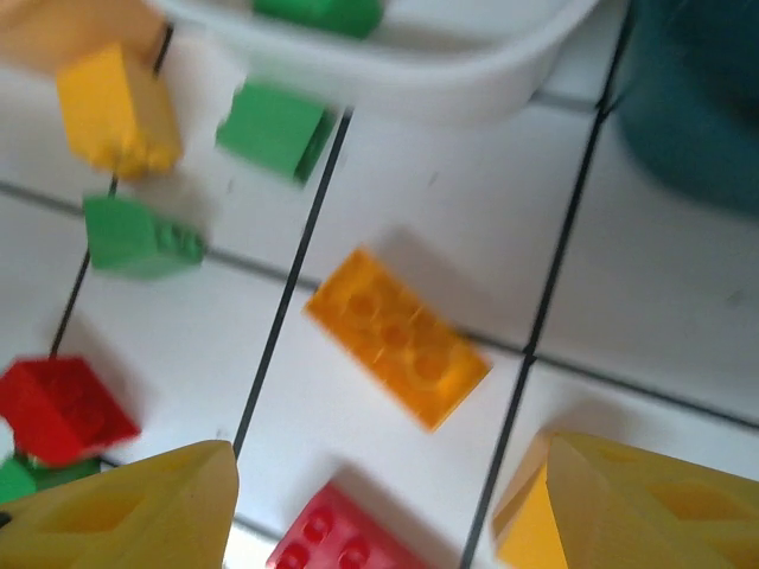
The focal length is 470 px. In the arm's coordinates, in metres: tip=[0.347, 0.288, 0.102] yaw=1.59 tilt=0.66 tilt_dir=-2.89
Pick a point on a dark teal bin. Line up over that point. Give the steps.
Dark teal bin: pixel (689, 94)
Where the gripper would land: (423, 424)
Gap right in the picture ≈ 0.074 m
Gap up in the picture ≈ 0.085 m
Picture right, in the arm's axes = (cos(yaw), sin(yaw)) = (cos(1.59), sin(1.59)) = (-0.019, 1.000)
Picture up, in the arm's axes = (-sin(yaw), cos(yaw)) = (-1.000, -0.019)
Move = gap right × picture right + gap up × picture up = 0.074 × (-0.019, 1.000) + 0.085 × (-1.000, -0.019) = (-0.086, 0.072) m
Goal = tip + move = (0.347, 0.288) + (-0.086, 0.072) = (0.261, 0.360) m
Distance to move = √((-0.086)² + 0.072²) = 0.112 m
Lined up before moving (within 0.02 m)? 0.112 ≥ 0.02, so no
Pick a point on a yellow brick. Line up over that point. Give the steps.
Yellow brick: pixel (375, 317)
Where the gripper would land: (423, 424)
Gap right in the picture ≈ -0.015 m
Gap up in the picture ≈ 0.037 m
Picture right, in the arm's axes = (cos(yaw), sin(yaw)) = (cos(1.59), sin(1.59)) = (-0.019, 1.000)
Picture up, in the arm's axes = (-sin(yaw), cos(yaw)) = (-1.000, -0.019)
Move = gap right × picture right + gap up × picture up = -0.015 × (-0.019, 1.000) + 0.037 × (-1.000, -0.019) = (-0.037, -0.016) m
Goal = tip + move = (0.347, 0.288) + (-0.037, -0.016) = (0.310, 0.272) m
Distance to move = √((-0.037)² + (-0.016)²) = 0.040 m
Lined up before moving (within 0.02 m)? 0.040 ≥ 0.02, so no
